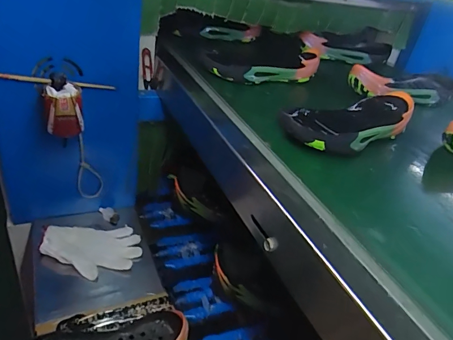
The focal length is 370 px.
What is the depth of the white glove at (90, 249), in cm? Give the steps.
Edge pixels: (39, 250), (142, 251)
Physical size: about 22.3 cm
Apparent size = sqrt((142 - 39)^2 + (251 - 250)^2) = 103 px
Distance from the camera = focal length * physical size / apparent size = 370 * 22.3 / 103 = 80.1 cm
